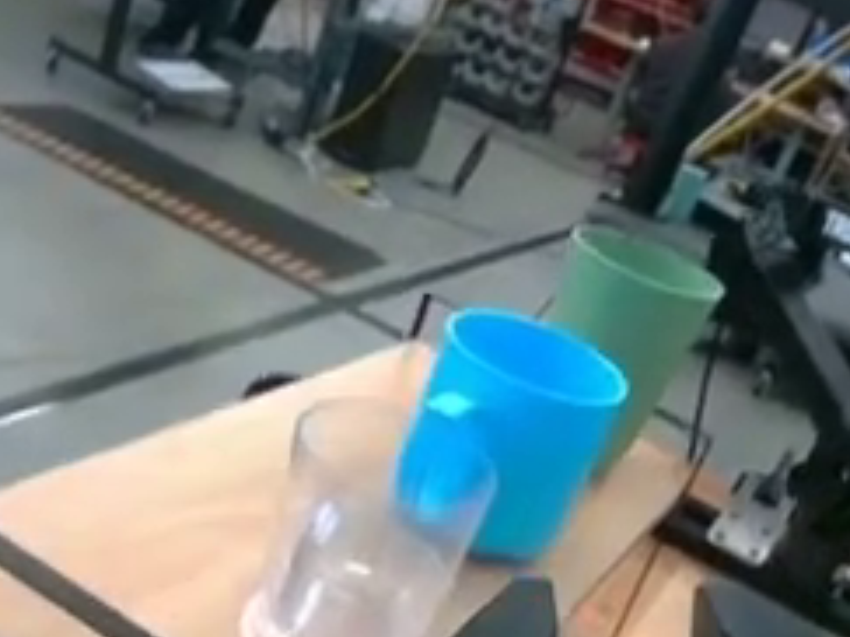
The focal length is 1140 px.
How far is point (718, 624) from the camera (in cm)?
9.4
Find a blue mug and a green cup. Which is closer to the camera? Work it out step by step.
Blue mug: at (487, 390), depth ≈ 47.7 cm
Green cup: at (634, 299), depth ≈ 57.1 cm
Depths: 47.7 < 57.1
Closer to the camera: blue mug
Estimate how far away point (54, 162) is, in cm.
342.7
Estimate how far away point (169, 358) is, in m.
2.661
